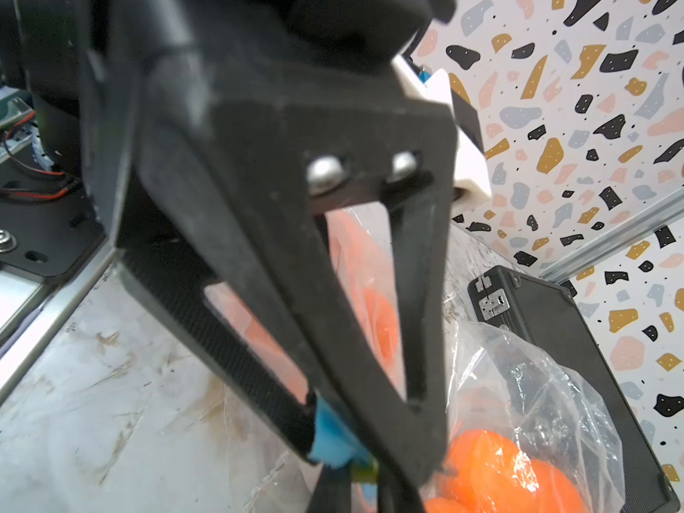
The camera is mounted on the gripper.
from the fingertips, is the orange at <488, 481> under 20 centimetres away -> yes
